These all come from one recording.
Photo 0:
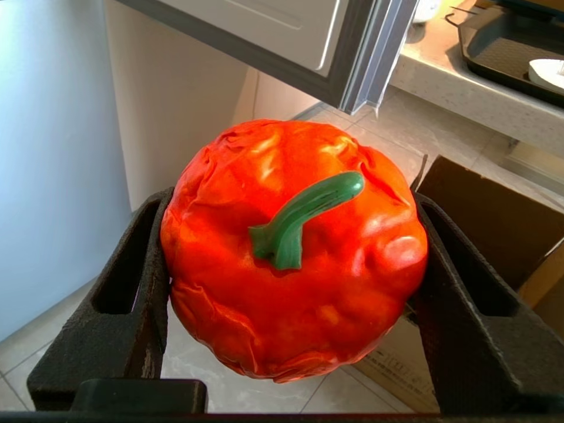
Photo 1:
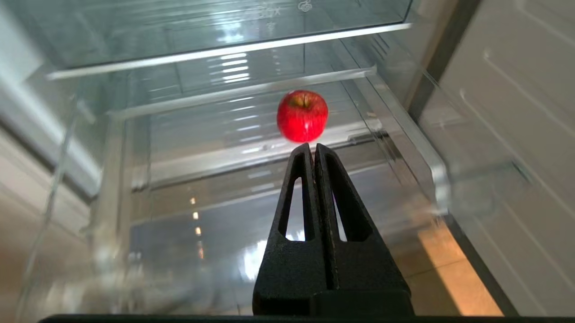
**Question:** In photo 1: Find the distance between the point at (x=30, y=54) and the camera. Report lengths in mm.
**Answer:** approximately 327 millimeters

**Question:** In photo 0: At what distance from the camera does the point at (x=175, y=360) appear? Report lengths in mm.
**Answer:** approximately 998 millimeters

